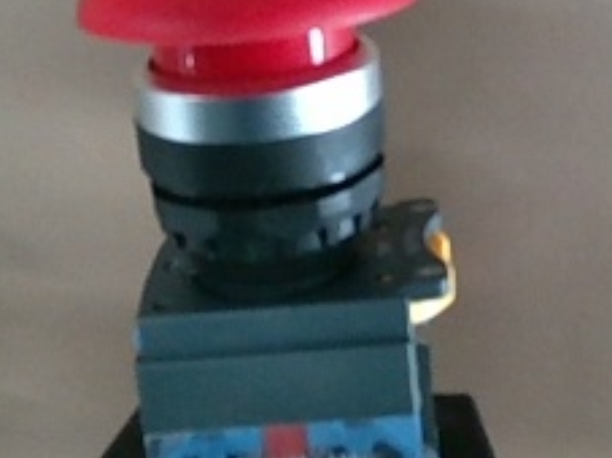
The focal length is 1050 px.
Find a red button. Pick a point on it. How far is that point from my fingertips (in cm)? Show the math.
Where the fingertips would meet: pixel (315, 453), depth ≈ 16.4 cm
Red button: pixel (260, 14), depth ≈ 12.4 cm
Forward = object depth - fingertip depth = 12.4 - 16.4 = -4.0 cm
Right of the fingertips ≈ -0.4 cm
Down from the fingertips ≈ -6.7 cm
Straight-line distance = √(forward² + right² + down²) = √((-4.0)² + (-0.4)² + (-6.7)²) = 7.8 cm
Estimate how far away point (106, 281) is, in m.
0.224
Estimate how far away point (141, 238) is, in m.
0.222
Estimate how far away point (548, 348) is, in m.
0.224
